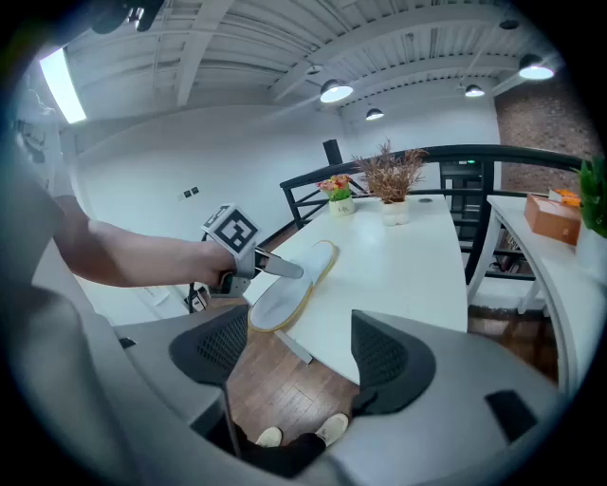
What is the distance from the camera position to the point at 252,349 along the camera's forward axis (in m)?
0.997

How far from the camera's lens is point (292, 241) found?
0.654 meters

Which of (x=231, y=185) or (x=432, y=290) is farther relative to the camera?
(x=231, y=185)

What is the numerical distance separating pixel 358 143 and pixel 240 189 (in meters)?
5.165

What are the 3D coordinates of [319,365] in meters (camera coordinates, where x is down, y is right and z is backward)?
(0.851, 0.103, -0.765)

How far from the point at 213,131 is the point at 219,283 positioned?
9.699ft

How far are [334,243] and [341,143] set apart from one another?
5.836m

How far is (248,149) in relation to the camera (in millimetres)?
2447

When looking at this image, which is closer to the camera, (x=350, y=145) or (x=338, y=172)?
(x=338, y=172)

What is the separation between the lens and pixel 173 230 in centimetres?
168.9

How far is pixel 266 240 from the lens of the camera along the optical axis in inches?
115.25

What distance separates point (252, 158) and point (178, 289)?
2687 millimetres

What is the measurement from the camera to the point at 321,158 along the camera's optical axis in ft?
13.134

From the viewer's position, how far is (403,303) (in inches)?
9.06

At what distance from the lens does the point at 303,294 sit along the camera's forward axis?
0.324 meters

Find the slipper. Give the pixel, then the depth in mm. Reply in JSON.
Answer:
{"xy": [304, 280], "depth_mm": 363}

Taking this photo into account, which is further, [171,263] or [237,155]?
[237,155]

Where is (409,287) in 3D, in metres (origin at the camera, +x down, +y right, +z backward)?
(0.103, 0.223, -0.253)
